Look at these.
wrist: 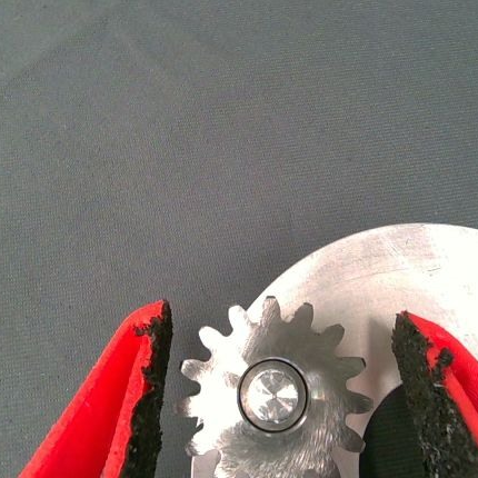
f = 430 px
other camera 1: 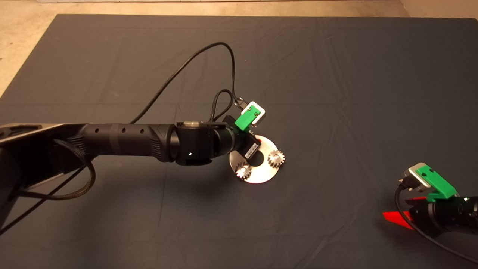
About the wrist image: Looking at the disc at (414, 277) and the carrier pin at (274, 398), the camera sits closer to the carrier pin.
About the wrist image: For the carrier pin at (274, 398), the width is 13 millimetres.
